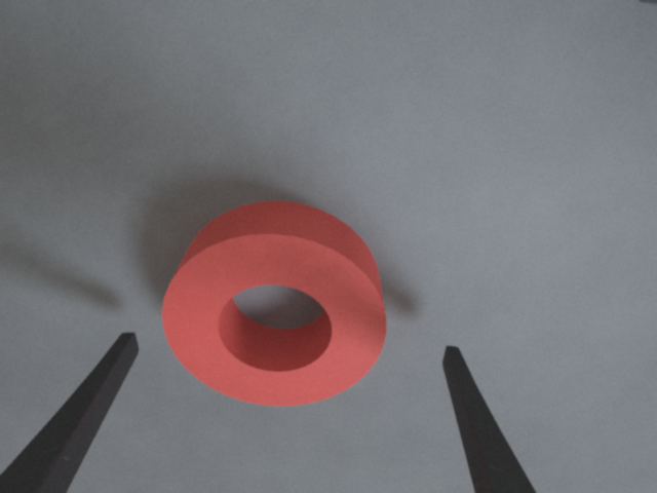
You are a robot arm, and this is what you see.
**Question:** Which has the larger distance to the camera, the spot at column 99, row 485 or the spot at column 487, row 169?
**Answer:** The spot at column 99, row 485.

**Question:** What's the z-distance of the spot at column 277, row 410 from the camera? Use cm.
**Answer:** 17.1 centimeters.

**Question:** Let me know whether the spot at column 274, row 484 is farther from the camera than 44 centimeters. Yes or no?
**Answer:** No.

